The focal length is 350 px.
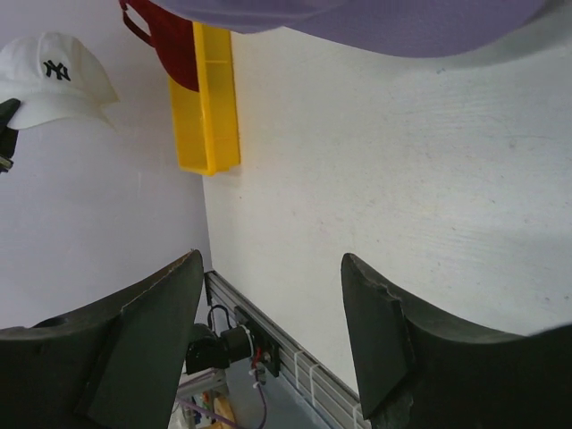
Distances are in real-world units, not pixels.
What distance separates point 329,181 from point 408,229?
0.12 metres

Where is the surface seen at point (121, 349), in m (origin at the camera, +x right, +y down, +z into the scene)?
(-0.036, 0.028, 0.077)

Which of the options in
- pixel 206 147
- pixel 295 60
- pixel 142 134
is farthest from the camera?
pixel 142 134

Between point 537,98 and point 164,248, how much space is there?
33.59 inches

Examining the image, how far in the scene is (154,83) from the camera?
830 mm

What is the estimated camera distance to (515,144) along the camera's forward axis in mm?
216

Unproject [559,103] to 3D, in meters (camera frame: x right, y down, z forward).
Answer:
(0.152, -0.065, 0.193)

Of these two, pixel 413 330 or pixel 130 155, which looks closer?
pixel 413 330

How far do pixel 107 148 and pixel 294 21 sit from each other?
75.2 centimetres

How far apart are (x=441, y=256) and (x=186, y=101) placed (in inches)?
26.42

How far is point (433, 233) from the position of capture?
0.28 m

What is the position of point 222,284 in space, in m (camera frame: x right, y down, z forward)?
(-0.157, 0.160, 0.867)

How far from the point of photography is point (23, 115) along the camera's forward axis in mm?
487

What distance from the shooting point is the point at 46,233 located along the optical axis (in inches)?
30.52

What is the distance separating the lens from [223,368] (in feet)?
2.12

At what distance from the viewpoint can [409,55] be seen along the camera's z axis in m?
0.21

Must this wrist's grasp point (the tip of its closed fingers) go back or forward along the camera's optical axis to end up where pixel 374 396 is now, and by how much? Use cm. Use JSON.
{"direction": "back", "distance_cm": 5.6}

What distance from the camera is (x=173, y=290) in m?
0.11

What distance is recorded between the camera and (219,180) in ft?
2.46

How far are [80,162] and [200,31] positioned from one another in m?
0.44

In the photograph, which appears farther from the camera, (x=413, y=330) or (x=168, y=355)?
(x=168, y=355)

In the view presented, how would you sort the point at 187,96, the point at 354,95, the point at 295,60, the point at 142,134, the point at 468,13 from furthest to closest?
the point at 142,134 > the point at 187,96 > the point at 295,60 > the point at 354,95 > the point at 468,13

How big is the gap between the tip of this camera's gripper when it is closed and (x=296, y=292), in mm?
377

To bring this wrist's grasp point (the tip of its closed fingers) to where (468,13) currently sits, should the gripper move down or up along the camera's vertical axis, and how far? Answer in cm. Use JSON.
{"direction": "up", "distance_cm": 11.8}

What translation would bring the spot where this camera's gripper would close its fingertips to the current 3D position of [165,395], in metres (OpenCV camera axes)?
(-0.030, 0.037, -0.044)

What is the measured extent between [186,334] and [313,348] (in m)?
0.40

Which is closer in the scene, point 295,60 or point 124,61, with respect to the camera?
point 295,60
